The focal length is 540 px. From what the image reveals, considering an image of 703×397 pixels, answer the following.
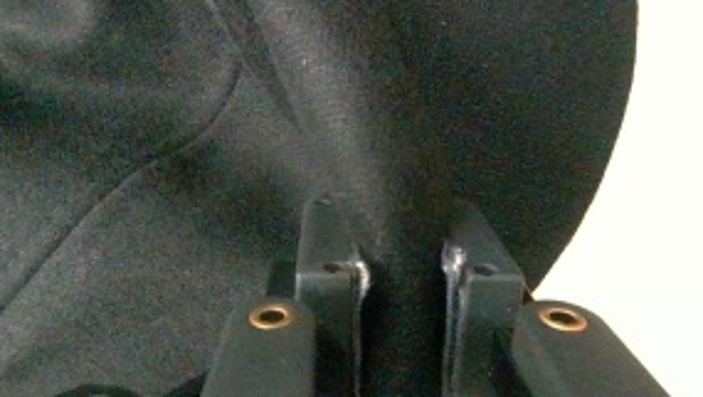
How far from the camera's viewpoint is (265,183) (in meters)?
0.163

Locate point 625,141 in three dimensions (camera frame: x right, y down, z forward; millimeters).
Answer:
(173, -36, 346)

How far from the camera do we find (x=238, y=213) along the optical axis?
0.528 feet

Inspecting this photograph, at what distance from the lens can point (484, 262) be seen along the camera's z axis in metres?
0.080

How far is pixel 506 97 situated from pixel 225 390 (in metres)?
0.126

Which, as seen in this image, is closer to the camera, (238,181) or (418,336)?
(418,336)

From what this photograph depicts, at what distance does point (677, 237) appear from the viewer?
32.4cm

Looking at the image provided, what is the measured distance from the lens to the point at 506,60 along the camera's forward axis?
0.519 ft

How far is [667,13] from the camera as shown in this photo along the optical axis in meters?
0.344

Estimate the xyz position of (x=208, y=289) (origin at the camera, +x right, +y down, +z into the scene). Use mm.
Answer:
(-42, 27, 154)

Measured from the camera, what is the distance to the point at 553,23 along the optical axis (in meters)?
0.158

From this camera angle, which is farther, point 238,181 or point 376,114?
point 238,181

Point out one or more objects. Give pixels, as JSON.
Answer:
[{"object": "dark hat fabric", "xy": [218, 102]}]

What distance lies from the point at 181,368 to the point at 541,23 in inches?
5.66

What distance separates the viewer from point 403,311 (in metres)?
0.086

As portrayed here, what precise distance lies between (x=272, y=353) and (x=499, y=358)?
3.2 cm

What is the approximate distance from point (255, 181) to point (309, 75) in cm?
7.9

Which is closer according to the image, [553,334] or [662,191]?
[553,334]
